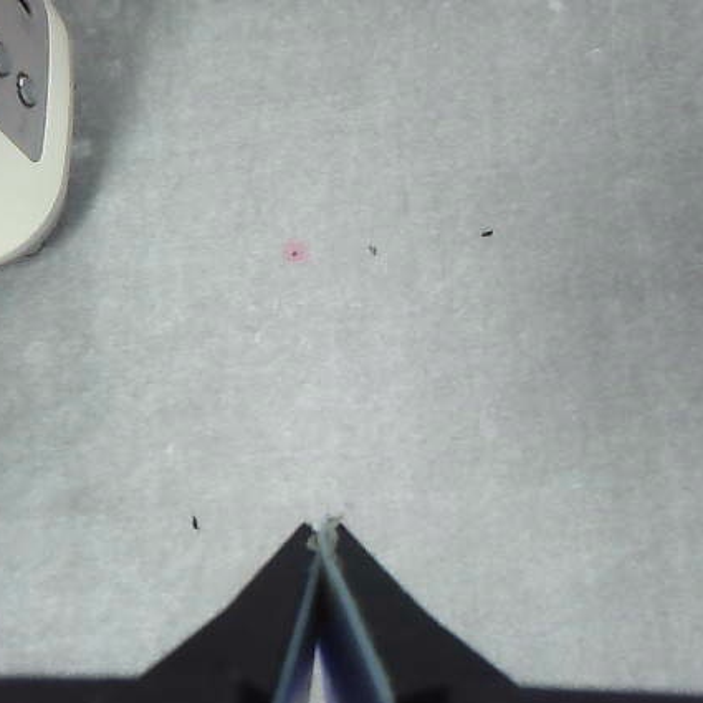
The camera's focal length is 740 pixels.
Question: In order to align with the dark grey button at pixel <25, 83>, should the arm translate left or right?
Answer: left

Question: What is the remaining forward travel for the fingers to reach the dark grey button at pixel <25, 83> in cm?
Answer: about 22.5 cm

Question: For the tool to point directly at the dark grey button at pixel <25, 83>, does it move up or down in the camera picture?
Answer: up

